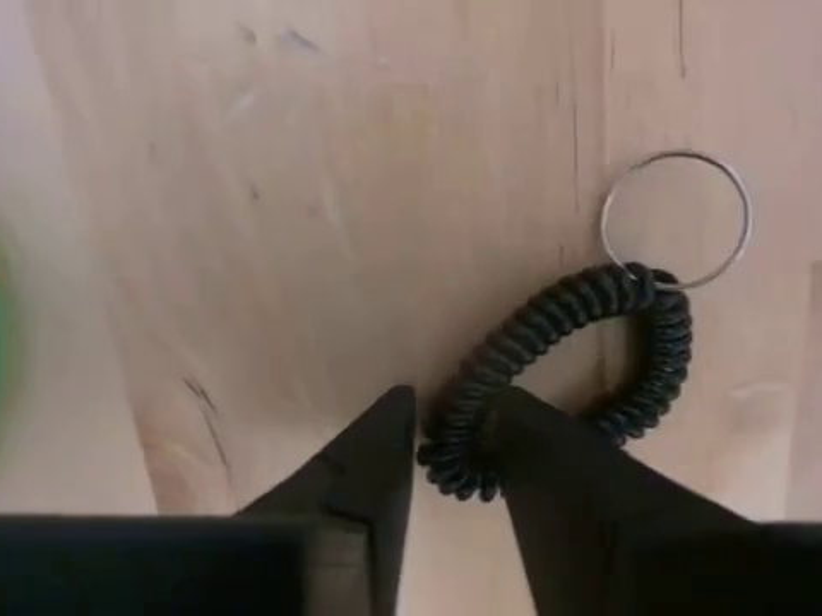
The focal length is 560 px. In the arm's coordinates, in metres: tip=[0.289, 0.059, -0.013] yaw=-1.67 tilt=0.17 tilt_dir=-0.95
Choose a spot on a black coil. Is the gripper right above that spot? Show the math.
Black coil: pixel (607, 291)
Where the gripper would land: (467, 405)
Error right in the picture ≈ 0.022 m
Error up in the picture ≈ 0.024 m
Picture right, in the arm's axes = (cos(yaw), sin(yaw)) = (cos(-1.67), sin(-1.67)) = (-0.099, -0.995)
Picture up, in the arm's axes = (-sin(yaw), cos(yaw)) = (0.995, -0.099)
Move = error right × picture right + error up × picture up = 0.022 × (-0.099, -0.995) + 0.024 × (0.995, -0.099) = (0.022, -0.024) m
New position = tip + move = (0.289, 0.059) + (0.022, -0.024) = (0.311, 0.035) m
Distance to move = √(0.022² + (-0.024)²) = 0.033 m
Lined up (within 0.02 m)? 0.033 ≥ 0.02, so no
